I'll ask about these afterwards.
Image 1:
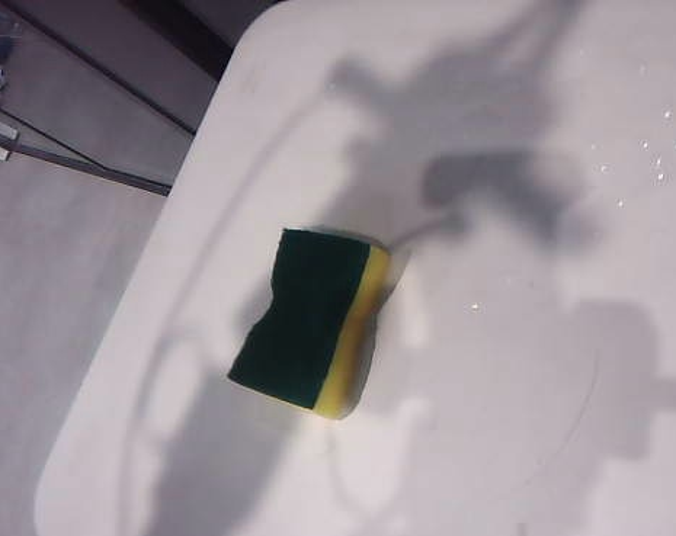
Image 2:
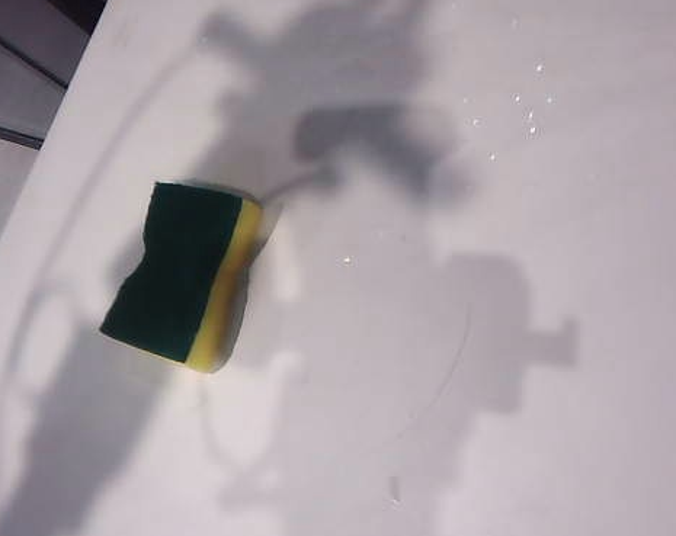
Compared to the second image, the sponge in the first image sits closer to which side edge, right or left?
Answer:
right
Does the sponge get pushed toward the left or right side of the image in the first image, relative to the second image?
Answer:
right
